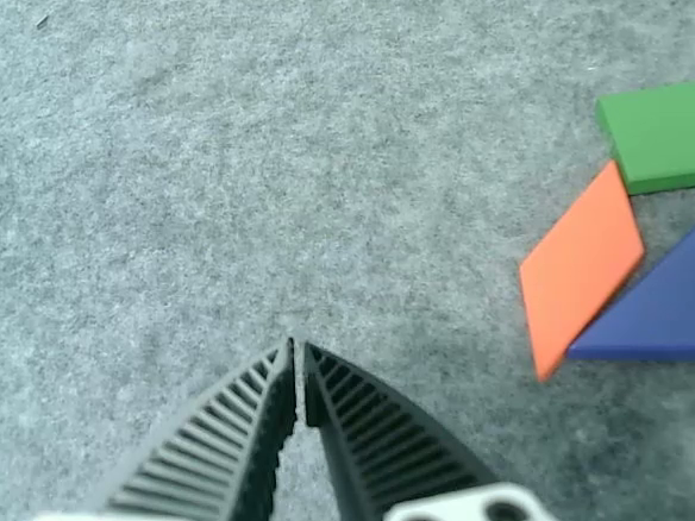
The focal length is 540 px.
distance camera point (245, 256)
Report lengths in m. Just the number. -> 0.207
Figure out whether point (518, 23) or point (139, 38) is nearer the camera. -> point (518, 23)
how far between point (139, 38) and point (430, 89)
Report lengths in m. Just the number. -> 0.145
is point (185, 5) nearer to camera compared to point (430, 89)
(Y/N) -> N
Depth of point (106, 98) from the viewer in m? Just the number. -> 0.250
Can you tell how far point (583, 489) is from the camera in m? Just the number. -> 0.156
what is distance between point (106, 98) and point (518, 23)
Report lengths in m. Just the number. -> 0.185
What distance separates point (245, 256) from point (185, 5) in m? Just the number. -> 0.142
